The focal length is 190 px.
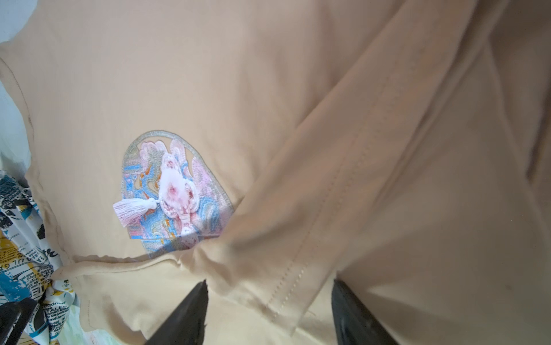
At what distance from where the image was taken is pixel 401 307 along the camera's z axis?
94 millimetres

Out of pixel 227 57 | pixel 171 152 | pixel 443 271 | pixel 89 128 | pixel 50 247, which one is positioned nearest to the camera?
pixel 443 271

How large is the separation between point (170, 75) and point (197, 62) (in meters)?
0.026

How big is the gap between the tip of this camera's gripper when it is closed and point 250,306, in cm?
2.7

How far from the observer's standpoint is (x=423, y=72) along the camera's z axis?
7.0 cm

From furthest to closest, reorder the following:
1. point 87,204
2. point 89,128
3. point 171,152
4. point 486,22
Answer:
point 87,204, point 89,128, point 171,152, point 486,22

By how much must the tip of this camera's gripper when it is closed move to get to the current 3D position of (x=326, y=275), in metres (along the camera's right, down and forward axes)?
(0.029, -0.006, 0.004)

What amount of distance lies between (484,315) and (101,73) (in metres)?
0.281

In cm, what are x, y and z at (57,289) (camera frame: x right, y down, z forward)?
(-33.8, 15.9, 30.5)

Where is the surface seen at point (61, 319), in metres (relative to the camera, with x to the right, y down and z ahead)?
(-0.338, 0.207, 0.310)

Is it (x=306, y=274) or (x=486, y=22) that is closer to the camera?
(x=486, y=22)

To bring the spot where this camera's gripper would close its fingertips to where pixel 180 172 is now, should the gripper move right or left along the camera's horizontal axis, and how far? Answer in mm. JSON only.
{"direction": "left", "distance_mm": 67}

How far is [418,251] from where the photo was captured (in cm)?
8.5

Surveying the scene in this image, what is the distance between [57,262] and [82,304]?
0.077 m

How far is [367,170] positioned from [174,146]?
12.8 centimetres

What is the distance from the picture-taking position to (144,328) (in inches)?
8.36

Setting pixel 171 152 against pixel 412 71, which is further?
pixel 171 152

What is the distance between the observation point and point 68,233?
287mm

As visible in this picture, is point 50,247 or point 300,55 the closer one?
point 300,55

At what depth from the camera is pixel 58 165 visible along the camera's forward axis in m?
0.248

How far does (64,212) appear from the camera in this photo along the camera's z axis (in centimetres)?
27.6

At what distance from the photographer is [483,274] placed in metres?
0.077

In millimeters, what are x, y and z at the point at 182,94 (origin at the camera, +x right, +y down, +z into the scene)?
(-58, -53, 127)

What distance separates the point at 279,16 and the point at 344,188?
8.0 centimetres

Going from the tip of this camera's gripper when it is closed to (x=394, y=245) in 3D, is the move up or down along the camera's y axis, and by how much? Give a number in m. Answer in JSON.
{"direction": "up", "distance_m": 0.023}

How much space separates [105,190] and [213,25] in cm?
19.5

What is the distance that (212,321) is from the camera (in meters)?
0.153
